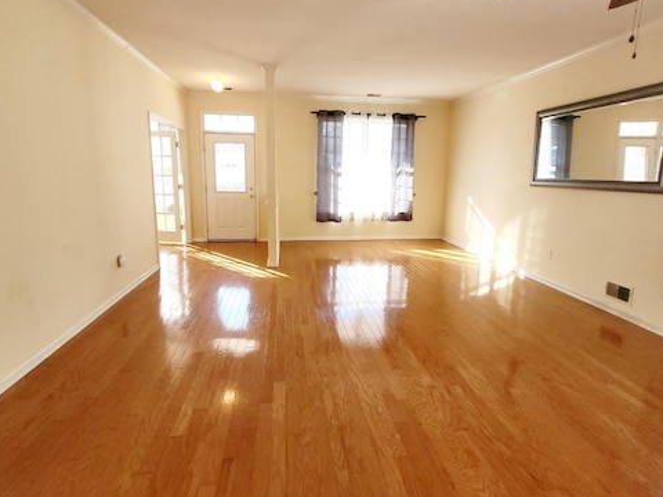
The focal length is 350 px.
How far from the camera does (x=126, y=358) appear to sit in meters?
2.45

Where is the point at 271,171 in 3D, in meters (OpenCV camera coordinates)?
(-0.79, -1.03, 4.52)

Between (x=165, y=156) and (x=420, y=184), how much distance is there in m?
4.53

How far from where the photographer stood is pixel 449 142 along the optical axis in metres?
6.49

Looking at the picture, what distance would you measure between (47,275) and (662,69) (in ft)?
16.4

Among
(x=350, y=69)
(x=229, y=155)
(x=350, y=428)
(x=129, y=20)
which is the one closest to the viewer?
(x=350, y=428)

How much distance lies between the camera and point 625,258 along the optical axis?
128 inches

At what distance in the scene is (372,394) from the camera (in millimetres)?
2132

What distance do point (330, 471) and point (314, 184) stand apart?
5.17 m

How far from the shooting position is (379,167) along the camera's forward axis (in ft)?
20.8

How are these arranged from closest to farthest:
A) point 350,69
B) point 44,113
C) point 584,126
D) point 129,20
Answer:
point 44,113
point 129,20
point 584,126
point 350,69

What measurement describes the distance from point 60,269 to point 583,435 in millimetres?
3415

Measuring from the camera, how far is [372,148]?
626 cm

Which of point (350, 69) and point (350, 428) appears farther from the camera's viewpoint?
point (350, 69)

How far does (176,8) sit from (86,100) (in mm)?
1055

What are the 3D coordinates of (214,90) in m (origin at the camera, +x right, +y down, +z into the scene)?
(-1.88, -2.56, 5.42)

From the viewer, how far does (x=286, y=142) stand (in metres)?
6.06

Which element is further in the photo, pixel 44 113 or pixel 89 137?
pixel 89 137

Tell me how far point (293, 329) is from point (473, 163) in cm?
446

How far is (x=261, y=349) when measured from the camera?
2.60 m

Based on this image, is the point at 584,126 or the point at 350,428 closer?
the point at 350,428

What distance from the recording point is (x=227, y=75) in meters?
4.61

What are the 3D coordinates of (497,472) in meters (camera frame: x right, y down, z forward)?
(0.73, 0.98, 1.62)
